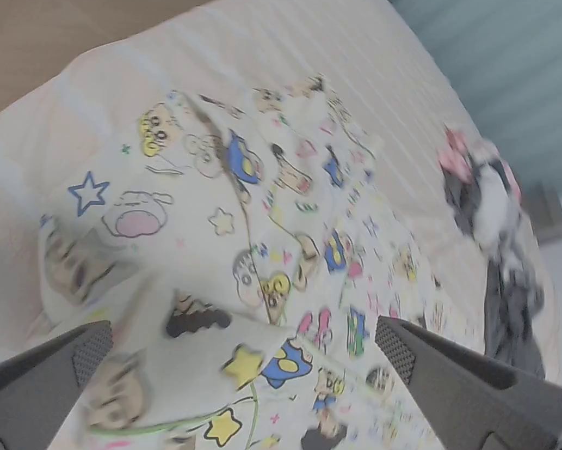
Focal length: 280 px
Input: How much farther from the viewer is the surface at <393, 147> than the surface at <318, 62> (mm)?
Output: 66 mm
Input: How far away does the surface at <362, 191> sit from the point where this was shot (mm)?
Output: 353 mm
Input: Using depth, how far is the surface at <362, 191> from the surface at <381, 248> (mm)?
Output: 73 mm
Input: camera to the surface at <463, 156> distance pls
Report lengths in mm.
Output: 650 mm
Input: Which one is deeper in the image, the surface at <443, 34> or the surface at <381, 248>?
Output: The surface at <443, 34>
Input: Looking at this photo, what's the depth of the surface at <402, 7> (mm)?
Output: 1076 mm
